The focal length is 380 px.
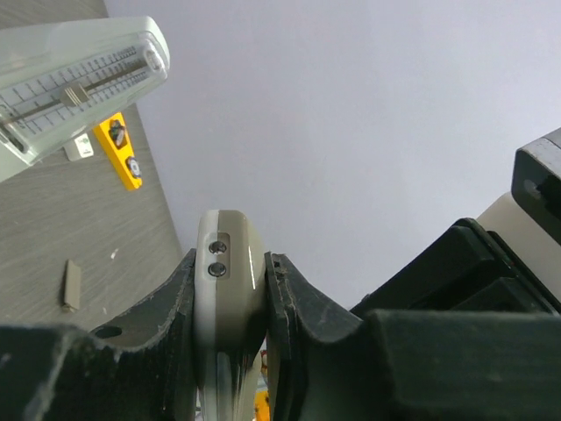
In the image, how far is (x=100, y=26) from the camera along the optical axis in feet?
0.87

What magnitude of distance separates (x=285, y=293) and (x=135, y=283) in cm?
51.7

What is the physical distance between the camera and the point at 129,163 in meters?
0.60

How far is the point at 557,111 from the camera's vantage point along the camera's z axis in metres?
0.81

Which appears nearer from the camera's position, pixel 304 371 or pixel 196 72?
pixel 304 371

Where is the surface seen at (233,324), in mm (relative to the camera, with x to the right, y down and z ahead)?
(-13, 31, 103)

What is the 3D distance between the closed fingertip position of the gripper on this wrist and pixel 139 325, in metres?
0.07

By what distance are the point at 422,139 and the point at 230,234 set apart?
77.7 cm

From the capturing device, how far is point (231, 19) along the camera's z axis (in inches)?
30.33

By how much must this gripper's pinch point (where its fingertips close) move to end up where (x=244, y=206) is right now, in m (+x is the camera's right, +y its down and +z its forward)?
(-0.065, -0.027, 0.687)

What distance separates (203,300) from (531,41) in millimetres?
919

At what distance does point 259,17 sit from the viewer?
77.0 cm

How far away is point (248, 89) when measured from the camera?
0.79 m

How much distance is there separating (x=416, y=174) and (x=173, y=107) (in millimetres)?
536

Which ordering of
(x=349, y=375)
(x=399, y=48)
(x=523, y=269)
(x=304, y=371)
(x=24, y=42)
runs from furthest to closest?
(x=399, y=48)
(x=24, y=42)
(x=523, y=269)
(x=304, y=371)
(x=349, y=375)

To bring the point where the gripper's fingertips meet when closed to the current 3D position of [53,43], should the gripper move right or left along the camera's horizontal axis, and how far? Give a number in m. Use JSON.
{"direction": "left", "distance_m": 0.146}

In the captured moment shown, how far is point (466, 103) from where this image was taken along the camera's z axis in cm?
80.1

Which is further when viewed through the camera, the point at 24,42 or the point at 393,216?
the point at 393,216

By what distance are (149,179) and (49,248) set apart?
35.6 cm

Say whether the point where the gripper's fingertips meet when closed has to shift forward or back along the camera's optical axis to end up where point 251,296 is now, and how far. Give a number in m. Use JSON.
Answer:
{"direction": "back", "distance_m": 0.041}

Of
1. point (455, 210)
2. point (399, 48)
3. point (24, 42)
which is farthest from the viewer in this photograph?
point (455, 210)

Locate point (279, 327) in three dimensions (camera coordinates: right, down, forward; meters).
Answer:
(-0.001, 0.028, 0.092)

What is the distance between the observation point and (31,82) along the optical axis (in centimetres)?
25.6

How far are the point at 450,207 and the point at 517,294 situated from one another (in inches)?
28.32

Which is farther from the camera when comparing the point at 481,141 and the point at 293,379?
the point at 481,141

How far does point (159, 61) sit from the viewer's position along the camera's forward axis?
0.893ft

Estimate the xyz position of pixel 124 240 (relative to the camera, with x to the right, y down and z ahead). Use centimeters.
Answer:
(-23.8, 4.6, 55.5)
